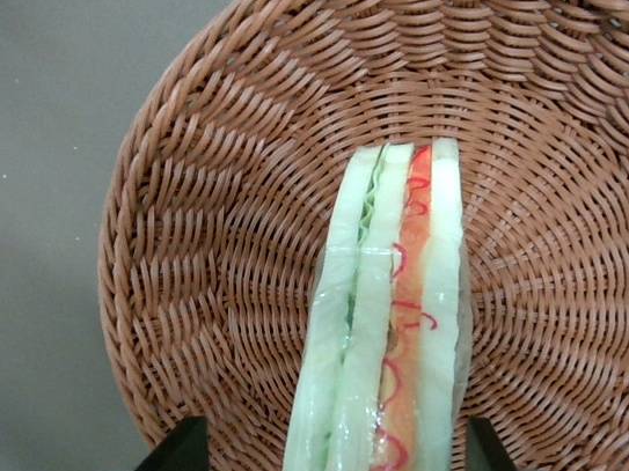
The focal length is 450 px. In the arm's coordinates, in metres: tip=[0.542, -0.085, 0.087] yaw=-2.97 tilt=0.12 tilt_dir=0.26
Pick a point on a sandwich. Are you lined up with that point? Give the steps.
Sandwich: at (382, 358)
Spot straight below the gripper: (340, 425)
Error right in the image: about 0.018 m
Error up in the image: about 0.032 m
Image right, in the arm's axes = (cos(yaw), sin(yaw)) = (cos(-2.97), sin(-2.97)) = (-0.985, -0.171)
Image up, in the arm's axes = (-sin(yaw), cos(yaw)) = (0.171, -0.985)
Move = error right * image right + error up * image up = 0.018 * (-0.985, -0.171) + 0.032 * (0.171, -0.985) = (-0.012, -0.035) m
Goal = tip + move = (0.542, -0.085) + (-0.012, -0.035) = (0.530, -0.120) m
Length of the move = sqrt((-0.012)^2 + (-0.035)^2) = 0.037 m
Lined up (within 0.02 m)? 0.037 >= 0.02, so no
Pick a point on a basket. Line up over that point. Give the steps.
Basket: at (578, 229)
Spot straight below the gripper: (340, 425)
Error right in the image: about 0.101 m
Error up in the image: about 0.066 m
Image right, in the arm's axes = (cos(yaw), sin(yaw)) = (cos(-2.97), sin(-2.97)) = (-0.985, -0.171)
Image up, in the arm's axes = (-sin(yaw), cos(yaw)) = (0.171, -0.985)
Move = error right * image right + error up * image up = 0.101 * (-0.985, -0.171) + 0.066 * (0.171, -0.985) = (-0.088, -0.082) m
Goal = tip + move = (0.542, -0.085) + (-0.088, -0.082) = (0.454, -0.167) m
Length of the move = sqrt((-0.088)^2 + (-0.082)^2) = 0.120 m
Lined up to begin with (within 0.02 m)? 0.120 >= 0.02, so no
